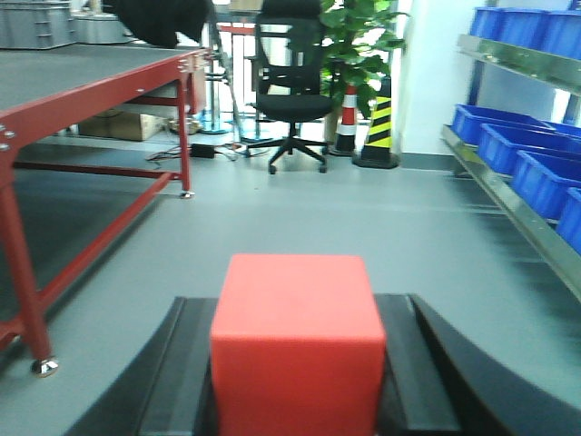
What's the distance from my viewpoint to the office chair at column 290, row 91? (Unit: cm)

340.9 centimetres.

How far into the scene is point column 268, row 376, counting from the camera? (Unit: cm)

8.5 centimetres.

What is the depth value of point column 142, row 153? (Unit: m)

3.423 metres.

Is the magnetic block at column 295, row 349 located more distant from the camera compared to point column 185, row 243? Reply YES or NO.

NO.

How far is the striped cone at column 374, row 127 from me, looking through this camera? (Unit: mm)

3221 millimetres.

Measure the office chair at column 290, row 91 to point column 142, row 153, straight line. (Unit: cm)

122.9 centimetres.

